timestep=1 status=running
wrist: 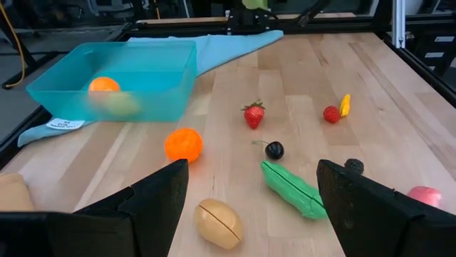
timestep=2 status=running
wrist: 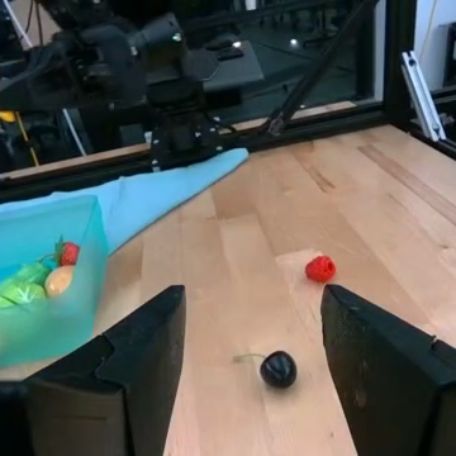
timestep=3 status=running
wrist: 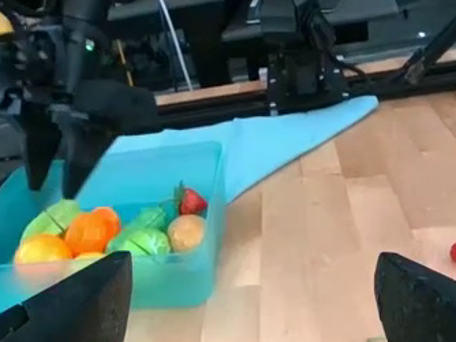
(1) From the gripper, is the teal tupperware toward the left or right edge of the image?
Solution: left
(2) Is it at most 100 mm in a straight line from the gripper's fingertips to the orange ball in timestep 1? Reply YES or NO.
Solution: NO
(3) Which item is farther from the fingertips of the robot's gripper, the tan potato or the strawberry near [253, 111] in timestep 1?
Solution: strawberry
